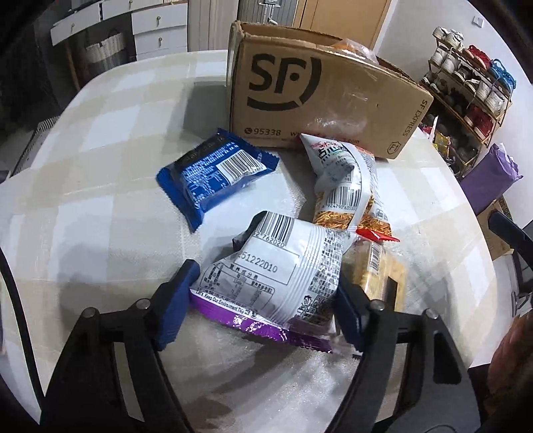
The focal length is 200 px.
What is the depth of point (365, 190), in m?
0.136
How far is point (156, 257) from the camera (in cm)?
13.0
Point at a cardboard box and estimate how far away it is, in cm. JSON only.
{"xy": [291, 85], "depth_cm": 13.4}
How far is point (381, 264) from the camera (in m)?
0.118
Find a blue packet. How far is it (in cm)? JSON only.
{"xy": [221, 166], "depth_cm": 14.8}
